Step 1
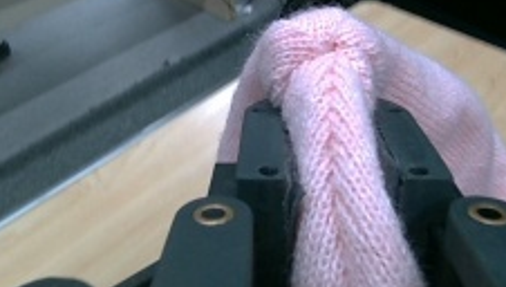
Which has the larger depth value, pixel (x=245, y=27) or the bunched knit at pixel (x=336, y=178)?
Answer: Pixel (x=245, y=27)
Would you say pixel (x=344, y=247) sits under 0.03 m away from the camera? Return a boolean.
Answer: False
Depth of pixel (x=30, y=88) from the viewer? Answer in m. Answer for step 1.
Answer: About 1.63 m
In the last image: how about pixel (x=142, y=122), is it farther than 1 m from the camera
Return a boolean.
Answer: True
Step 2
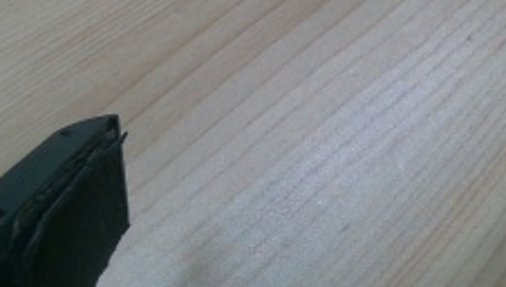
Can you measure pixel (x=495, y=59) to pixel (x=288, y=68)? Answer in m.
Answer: About 0.07 m
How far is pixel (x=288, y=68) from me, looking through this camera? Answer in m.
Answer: About 0.16 m
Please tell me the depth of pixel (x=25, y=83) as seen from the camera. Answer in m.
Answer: About 0.17 m
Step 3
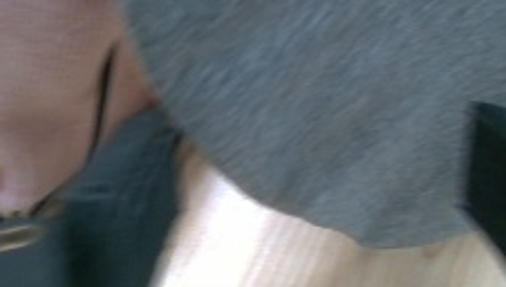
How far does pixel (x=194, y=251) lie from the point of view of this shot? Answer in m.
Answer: About 0.22 m
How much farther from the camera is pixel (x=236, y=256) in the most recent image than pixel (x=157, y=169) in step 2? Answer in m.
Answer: 0.07 m
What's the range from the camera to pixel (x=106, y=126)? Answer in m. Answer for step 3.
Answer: About 0.18 m
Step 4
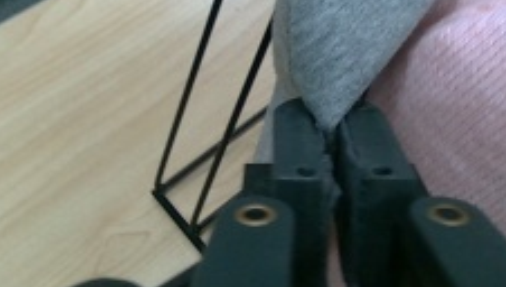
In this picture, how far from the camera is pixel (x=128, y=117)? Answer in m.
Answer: About 0.29 m
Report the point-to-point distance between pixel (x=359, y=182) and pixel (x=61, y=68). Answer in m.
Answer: About 0.27 m
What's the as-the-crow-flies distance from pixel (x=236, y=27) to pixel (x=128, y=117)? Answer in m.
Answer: About 0.09 m
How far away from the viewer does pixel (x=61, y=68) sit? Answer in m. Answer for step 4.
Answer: About 0.31 m
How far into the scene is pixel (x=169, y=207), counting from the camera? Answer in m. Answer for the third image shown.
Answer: About 0.09 m
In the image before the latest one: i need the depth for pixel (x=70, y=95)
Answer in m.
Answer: About 0.15 m
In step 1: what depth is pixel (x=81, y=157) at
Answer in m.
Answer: About 1.39 m
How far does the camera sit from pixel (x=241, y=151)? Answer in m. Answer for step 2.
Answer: About 0.15 m
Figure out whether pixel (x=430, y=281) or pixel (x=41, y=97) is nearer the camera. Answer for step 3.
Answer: Pixel (x=41, y=97)
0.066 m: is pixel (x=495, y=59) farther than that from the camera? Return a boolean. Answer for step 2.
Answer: True
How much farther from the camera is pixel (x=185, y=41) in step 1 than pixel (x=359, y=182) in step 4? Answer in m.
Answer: 1.68 m
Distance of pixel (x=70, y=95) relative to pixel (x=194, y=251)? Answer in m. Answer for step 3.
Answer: About 0.10 m
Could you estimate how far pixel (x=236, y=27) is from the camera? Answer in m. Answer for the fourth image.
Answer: About 0.32 m
